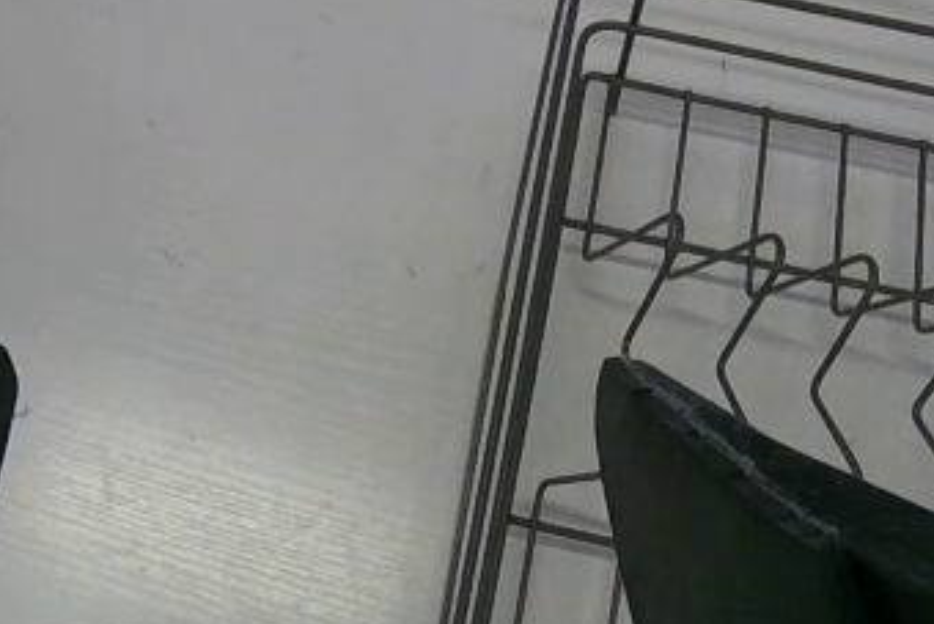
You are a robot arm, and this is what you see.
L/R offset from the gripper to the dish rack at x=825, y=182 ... right 19.2 cm
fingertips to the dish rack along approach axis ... 20.5 cm
